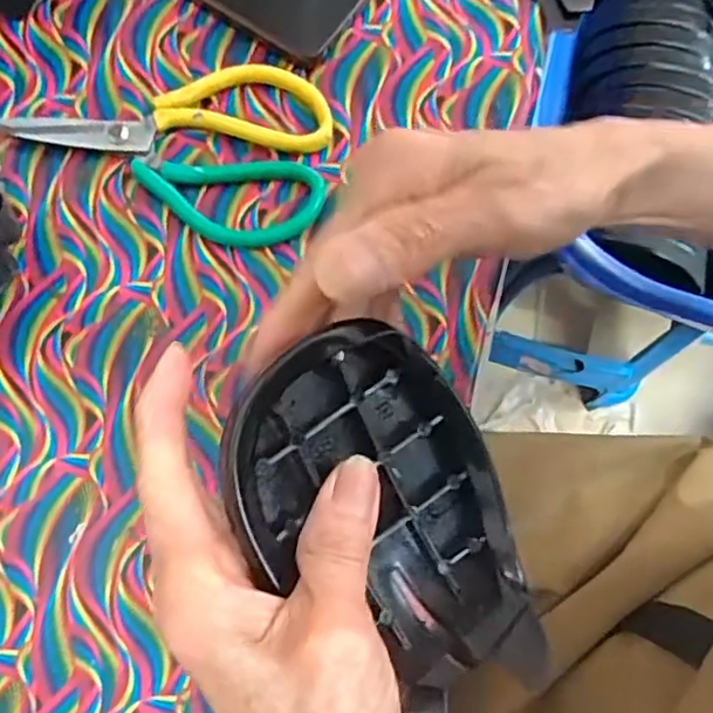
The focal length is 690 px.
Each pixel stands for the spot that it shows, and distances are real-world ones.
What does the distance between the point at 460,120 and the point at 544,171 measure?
0.693ft

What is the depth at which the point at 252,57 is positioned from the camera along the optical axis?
42.4cm

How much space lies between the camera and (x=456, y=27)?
0.446 m

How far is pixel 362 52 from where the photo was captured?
1.440ft

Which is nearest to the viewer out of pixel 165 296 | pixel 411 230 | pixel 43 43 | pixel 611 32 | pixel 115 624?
pixel 411 230

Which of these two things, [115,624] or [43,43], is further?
[43,43]

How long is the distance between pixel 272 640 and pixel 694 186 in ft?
0.795

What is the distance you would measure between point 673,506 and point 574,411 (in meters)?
0.722

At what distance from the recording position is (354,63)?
0.435m

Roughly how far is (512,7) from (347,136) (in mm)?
139

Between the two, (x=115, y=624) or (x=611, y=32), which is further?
(x=611, y=32)

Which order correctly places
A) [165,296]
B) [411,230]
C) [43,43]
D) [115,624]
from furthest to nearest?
[43,43], [165,296], [115,624], [411,230]

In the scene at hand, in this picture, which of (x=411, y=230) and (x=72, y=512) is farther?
(x=72, y=512)

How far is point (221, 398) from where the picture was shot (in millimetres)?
363

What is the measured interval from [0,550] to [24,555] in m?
0.012

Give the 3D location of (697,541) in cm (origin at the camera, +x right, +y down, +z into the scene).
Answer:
(19.2, 10.7, 39.5)

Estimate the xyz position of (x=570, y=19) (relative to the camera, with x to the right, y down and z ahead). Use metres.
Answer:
(0.131, -0.208, 0.451)

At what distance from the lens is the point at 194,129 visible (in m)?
0.407

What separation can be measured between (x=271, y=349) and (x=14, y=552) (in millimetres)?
202

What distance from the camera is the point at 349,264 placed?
0.210m

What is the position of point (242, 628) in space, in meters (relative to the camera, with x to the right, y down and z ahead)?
(-0.033, 0.078, 0.188)

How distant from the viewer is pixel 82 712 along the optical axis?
31.3 cm

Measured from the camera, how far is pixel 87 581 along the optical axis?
334 millimetres
